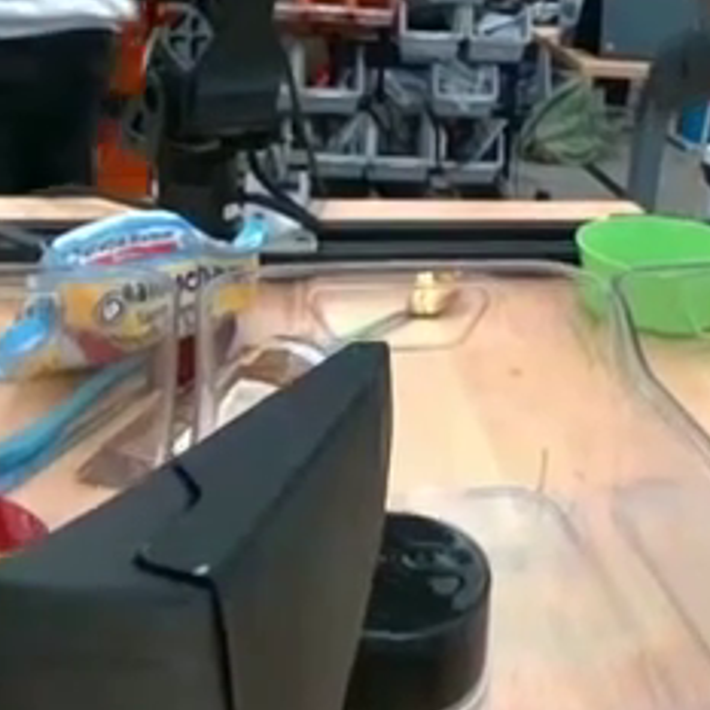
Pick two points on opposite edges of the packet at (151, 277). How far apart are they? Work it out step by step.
True span: about 13.1 cm
Opposite edges: (17, 318), (260, 245)
Apparent span = sqrt((260 - 17)^2 + (318 - 245)^2) = 254 px
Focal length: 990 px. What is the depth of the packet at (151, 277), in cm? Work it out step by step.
Depth = focal length * true span / apparent span = 990 * 13.1 / 254 = 51.1 cm
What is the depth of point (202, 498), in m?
0.07
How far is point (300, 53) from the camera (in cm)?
226.9
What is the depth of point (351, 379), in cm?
9.3
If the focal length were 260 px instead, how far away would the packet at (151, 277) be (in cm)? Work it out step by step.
Depth = focal length * true span / apparent span = 260 * 13.1 / 254 = 13.4 cm
